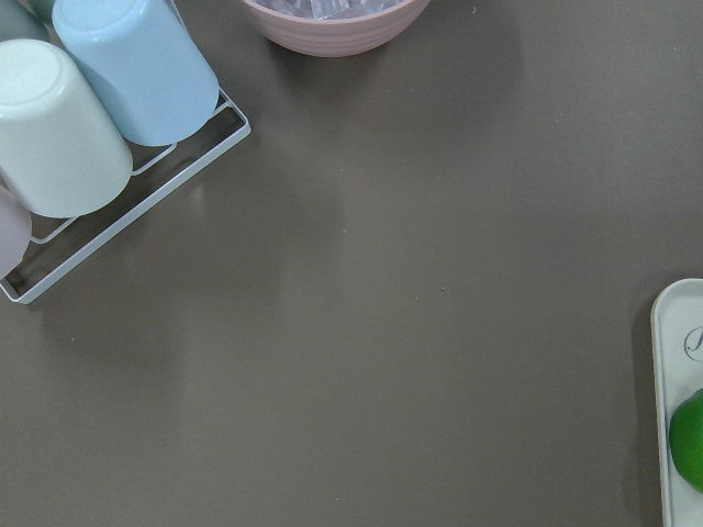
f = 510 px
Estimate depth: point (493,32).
I'd estimate 45.3 centimeters.
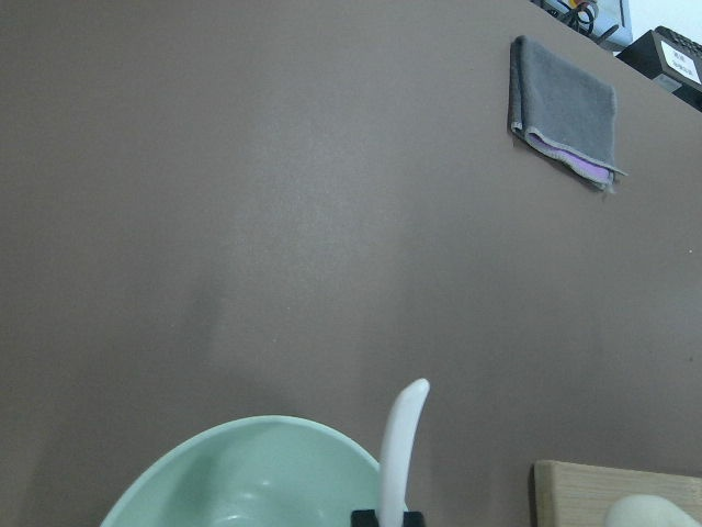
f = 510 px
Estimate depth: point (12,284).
I'd estimate 22.9 centimeters.
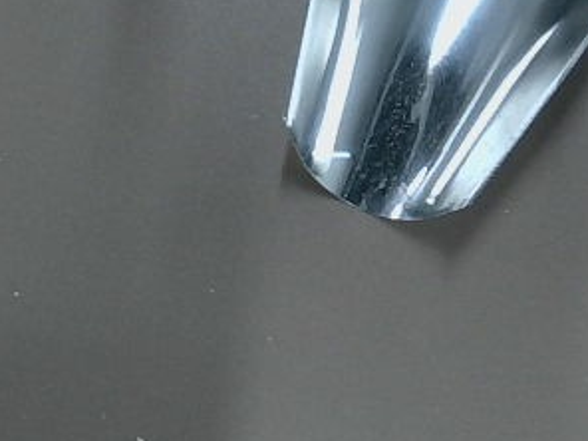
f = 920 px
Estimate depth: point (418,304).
I'd estimate 32.2 centimeters.
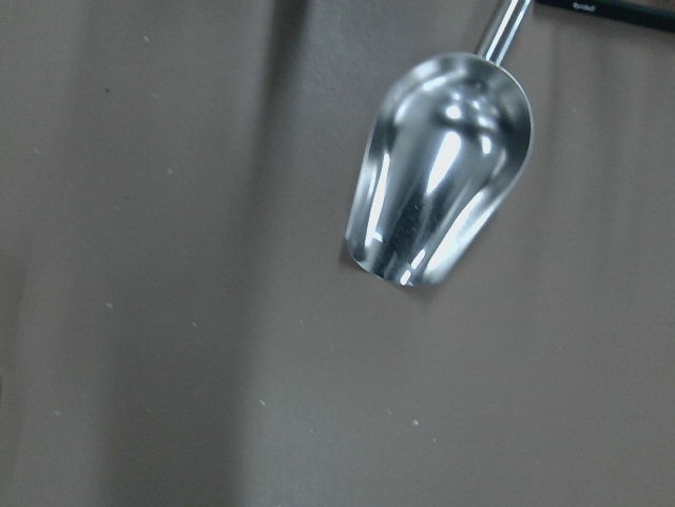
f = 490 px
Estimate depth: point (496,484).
I'd estimate 32.9 centimeters.
